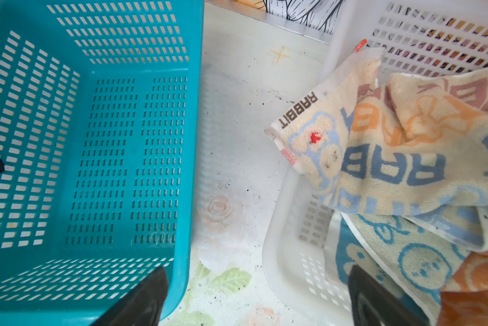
If the teal basket seen at (101,60) were pushed to the right in the image, would it end up nearer the photo's centre? Format: JSON

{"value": "yes"}

Suppose the image is mirrored across its horizontal midline. Is the teal basket seen at (101,60) then left or right of centre? Format: JSON

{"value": "left"}

